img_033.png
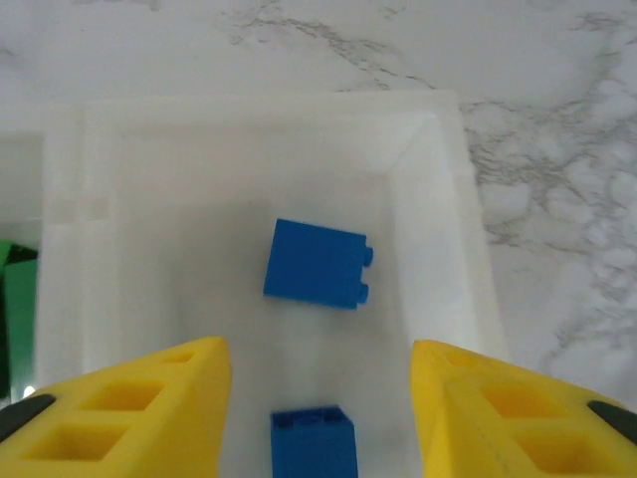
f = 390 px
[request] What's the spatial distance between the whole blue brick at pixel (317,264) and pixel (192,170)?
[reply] ~0.061 metres.
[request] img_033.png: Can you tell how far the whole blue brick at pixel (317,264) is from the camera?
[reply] ~0.159 metres.
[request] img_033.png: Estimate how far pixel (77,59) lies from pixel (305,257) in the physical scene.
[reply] ~0.165 metres.
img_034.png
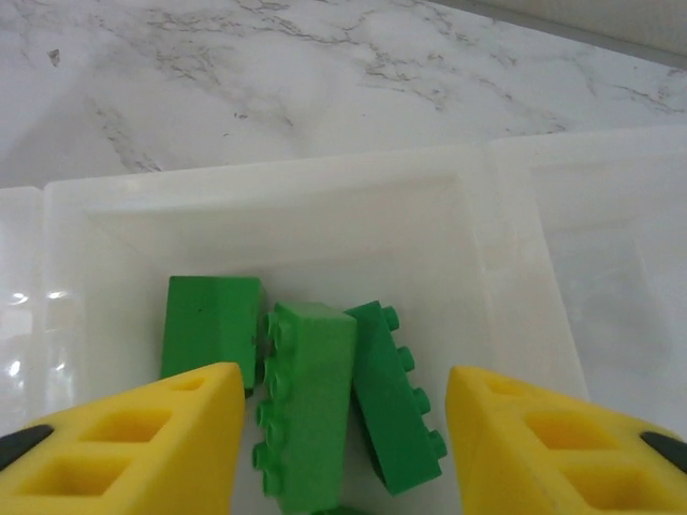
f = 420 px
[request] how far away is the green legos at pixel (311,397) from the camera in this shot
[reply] ~0.134 metres.
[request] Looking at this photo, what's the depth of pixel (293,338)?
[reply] ~0.135 metres.
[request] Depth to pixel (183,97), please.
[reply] ~0.204 metres.
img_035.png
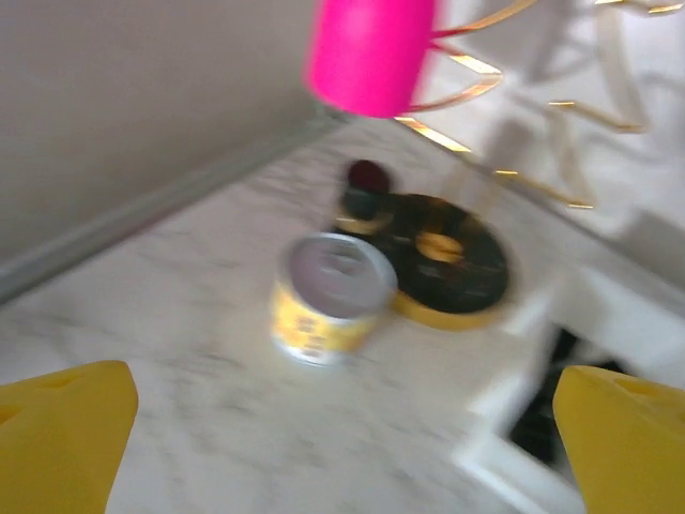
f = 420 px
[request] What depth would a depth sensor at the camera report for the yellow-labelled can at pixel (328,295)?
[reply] ~0.271 metres.
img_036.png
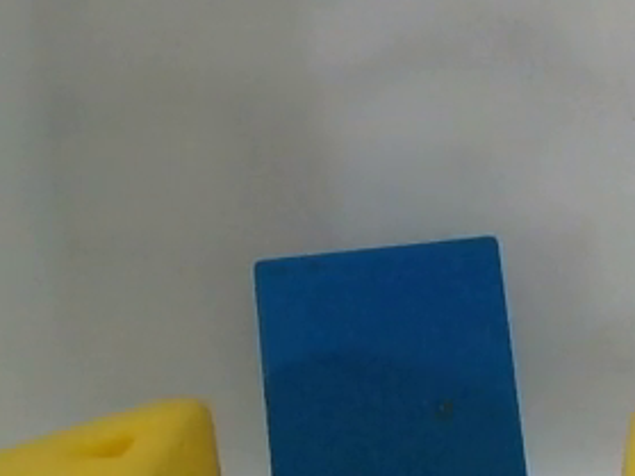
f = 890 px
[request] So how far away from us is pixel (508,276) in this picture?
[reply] ~0.148 metres.
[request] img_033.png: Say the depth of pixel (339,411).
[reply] ~0.168 metres.
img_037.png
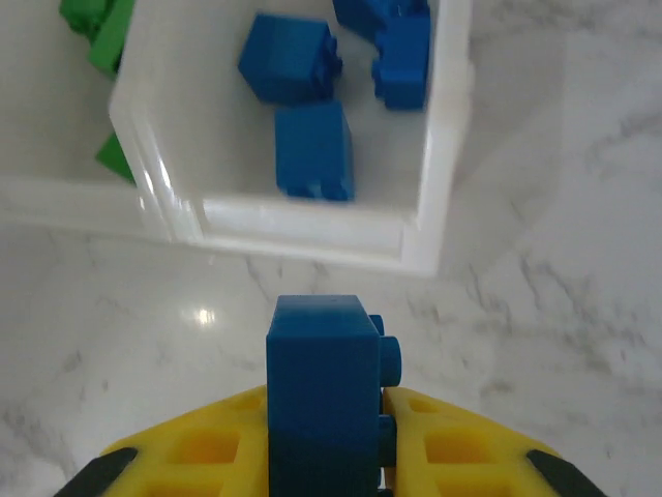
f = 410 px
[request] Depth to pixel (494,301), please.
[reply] ~0.187 metres.
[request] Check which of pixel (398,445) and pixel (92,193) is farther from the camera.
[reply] Pixel (92,193).
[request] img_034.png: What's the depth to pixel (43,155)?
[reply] ~0.191 metres.
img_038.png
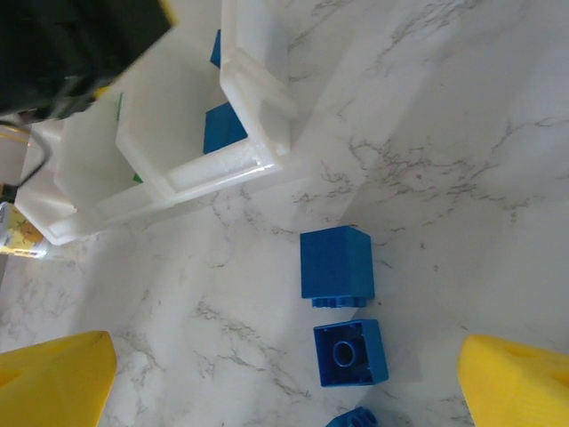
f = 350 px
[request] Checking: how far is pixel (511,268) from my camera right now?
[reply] ~0.167 metres.
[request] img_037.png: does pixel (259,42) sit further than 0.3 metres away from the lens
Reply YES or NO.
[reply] NO.
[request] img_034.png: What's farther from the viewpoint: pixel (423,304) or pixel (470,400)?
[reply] Pixel (423,304).
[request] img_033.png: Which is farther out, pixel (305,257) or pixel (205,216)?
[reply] Pixel (205,216).
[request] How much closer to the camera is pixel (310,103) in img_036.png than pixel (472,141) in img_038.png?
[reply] 0.040 metres.
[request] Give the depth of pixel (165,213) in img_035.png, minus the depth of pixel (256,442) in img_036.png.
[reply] 0.221 metres.
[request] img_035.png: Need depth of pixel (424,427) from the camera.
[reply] ~0.290 metres.
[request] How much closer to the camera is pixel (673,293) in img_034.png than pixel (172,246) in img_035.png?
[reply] 0.143 metres.
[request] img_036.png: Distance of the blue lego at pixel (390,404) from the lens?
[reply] ~0.114 metres.
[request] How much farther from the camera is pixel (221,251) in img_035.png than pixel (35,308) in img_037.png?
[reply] 0.112 metres.
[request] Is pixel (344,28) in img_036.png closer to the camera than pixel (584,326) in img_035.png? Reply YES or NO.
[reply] YES.
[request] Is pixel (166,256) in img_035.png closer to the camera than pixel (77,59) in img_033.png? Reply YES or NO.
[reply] NO.
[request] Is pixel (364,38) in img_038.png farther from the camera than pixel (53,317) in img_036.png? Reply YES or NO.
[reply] YES.
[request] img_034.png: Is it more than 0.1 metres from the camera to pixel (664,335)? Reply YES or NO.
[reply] YES.
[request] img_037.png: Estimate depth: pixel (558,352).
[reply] ~0.178 metres.
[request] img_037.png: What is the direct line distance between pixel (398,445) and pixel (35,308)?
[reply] ~0.257 metres.
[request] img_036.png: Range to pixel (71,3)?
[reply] ~0.156 metres.
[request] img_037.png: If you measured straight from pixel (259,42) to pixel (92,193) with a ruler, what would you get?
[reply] ~0.111 metres.
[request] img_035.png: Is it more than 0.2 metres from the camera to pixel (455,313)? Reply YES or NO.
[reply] YES.
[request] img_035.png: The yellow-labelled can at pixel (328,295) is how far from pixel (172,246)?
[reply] ~0.154 metres.
